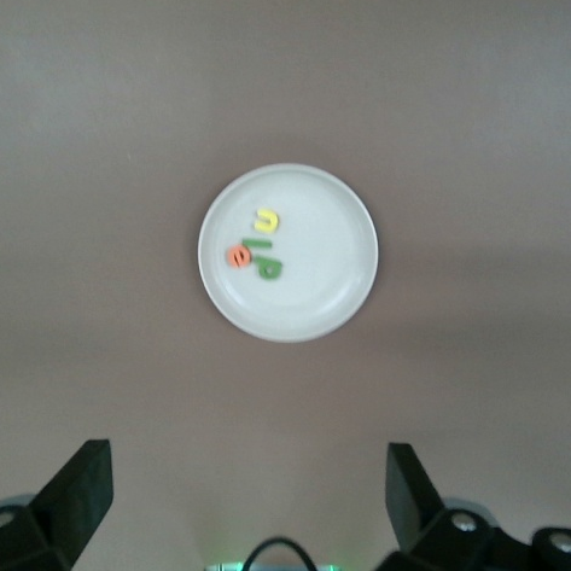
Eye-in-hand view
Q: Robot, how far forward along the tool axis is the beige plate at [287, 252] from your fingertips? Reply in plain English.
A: In the pointing direction, the distance still to close between the jaws and the beige plate at [287, 252] is 38.2 centimeters.
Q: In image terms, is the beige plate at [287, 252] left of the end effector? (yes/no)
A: no
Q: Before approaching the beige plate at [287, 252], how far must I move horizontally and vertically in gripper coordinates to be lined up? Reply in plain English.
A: Aligning the claw with the beige plate at [287, 252] in the end effector's frame takes 1.9 centimeters to the right and 5.1 centimeters up.
